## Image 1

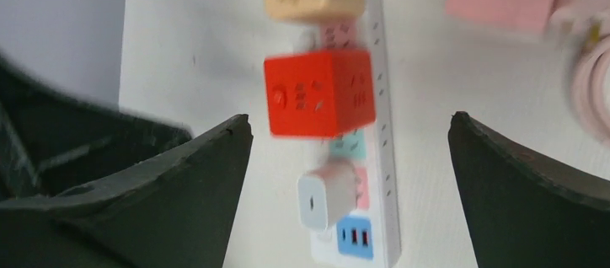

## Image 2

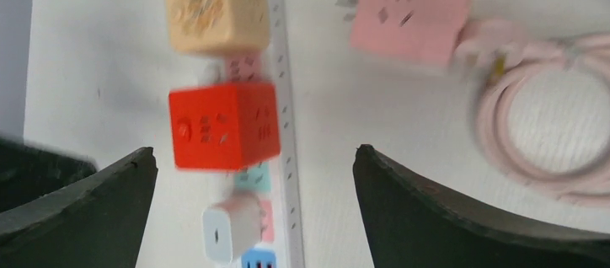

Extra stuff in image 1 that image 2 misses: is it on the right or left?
left
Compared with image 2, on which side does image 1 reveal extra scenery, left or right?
left
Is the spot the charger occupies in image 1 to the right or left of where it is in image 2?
right
